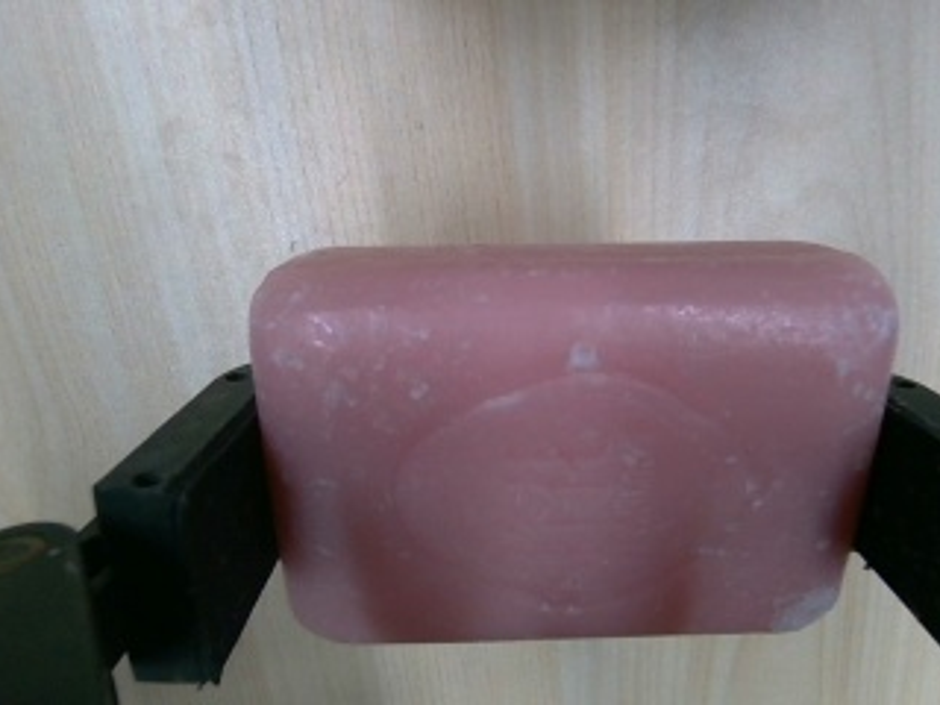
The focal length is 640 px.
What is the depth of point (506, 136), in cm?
13.5
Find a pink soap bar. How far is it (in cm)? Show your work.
Position in the image: (568, 421)
Edge pixels: (267, 446), (872, 438)
Size in the image = √((872 − 267)² + (446 − 438)²) = 605 px
Physical size ≈ 7.4 cm
Distance = focal length × physical size ÷ size in the image = 640 × 7.4 ÷ 605 = 7.8 cm
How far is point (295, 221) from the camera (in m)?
0.14
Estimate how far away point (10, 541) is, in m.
0.07
